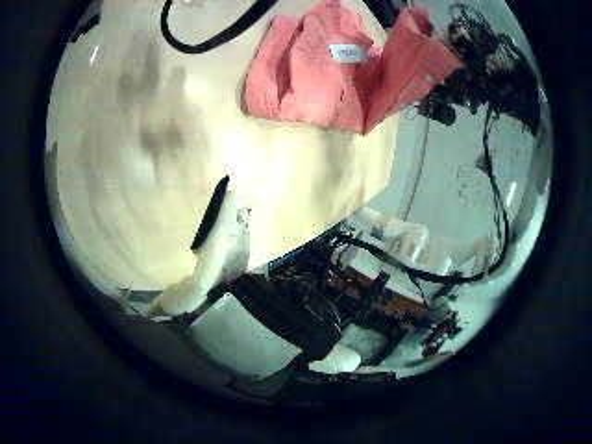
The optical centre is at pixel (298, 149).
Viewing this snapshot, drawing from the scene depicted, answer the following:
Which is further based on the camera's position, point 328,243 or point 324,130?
point 328,243

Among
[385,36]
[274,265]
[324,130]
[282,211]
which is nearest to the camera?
[282,211]

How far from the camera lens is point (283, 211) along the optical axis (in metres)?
0.237

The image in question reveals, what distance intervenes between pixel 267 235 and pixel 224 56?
0.918 feet

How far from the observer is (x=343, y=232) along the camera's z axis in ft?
1.664

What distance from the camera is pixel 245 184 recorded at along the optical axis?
0.597ft

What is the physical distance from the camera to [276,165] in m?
0.210

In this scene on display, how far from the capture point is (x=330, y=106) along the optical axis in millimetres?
213

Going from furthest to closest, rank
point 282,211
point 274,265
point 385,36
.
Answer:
point 385,36, point 274,265, point 282,211

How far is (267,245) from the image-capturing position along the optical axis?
0.743ft

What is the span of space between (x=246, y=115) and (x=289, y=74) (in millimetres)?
74

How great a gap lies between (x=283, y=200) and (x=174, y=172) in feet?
0.558

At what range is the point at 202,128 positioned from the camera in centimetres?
13.6

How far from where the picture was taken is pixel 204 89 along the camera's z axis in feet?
0.420

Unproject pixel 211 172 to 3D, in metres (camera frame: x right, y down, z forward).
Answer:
(-0.104, 0.028, 0.151)

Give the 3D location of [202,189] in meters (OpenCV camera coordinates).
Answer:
(-0.116, 0.048, 0.145)

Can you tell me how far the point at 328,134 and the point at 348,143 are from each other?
0.287ft

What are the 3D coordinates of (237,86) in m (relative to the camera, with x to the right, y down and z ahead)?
(-0.073, -0.077, 0.152)

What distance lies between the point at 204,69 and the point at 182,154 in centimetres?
9.7

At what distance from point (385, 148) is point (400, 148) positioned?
645 millimetres

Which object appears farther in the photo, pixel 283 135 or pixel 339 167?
pixel 339 167

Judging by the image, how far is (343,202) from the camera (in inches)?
14.88

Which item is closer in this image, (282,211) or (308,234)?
(282,211)
